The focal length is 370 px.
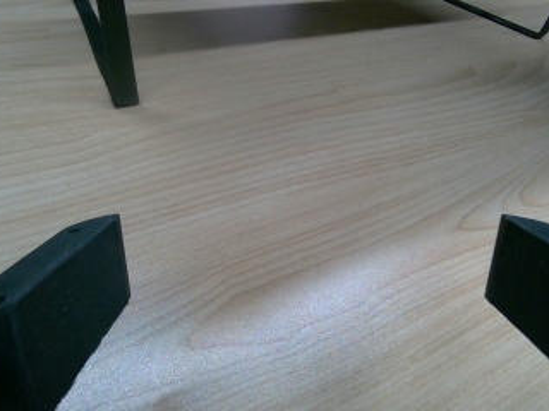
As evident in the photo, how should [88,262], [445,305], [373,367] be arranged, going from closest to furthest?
[88,262] < [373,367] < [445,305]

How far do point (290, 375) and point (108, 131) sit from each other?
0.199 meters

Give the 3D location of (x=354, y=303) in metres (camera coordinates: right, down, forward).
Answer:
(0.038, 0.047, 0.176)

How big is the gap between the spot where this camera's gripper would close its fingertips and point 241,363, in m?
0.072

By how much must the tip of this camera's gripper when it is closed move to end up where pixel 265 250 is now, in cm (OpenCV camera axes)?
(-1.3, 1.6, 8.0)

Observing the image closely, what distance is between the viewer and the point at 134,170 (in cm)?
22.8

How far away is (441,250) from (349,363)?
8.8 cm

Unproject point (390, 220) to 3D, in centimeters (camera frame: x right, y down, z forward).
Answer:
(6.8, 0.9, 21.8)

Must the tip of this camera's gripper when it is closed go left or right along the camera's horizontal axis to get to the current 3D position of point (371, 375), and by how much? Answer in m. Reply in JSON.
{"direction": "right", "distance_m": 0.032}

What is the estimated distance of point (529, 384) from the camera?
15.6 centimetres

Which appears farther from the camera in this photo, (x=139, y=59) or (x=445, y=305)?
(x=139, y=59)

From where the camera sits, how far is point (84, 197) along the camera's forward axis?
8.17 inches

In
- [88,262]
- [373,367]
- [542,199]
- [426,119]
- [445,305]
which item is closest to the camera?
[88,262]

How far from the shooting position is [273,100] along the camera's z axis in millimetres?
304

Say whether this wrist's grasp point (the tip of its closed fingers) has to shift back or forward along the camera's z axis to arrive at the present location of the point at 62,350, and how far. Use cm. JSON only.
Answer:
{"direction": "back", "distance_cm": 4.5}

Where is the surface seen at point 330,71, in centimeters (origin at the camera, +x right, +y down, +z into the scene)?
(5.2, -12.6, 35.0)

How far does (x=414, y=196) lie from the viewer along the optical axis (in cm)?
23.5

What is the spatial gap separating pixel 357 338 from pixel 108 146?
7.51 inches

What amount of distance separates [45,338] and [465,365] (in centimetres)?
16.2

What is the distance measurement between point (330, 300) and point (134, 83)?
0.678ft

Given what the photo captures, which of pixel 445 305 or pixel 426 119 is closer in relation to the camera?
pixel 445 305

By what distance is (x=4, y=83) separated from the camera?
285 millimetres

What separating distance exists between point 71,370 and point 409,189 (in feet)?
0.702

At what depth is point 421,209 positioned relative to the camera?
227mm

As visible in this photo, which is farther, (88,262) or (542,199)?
(542,199)

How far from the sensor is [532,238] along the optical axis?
78 millimetres

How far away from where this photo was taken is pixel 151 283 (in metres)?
0.174
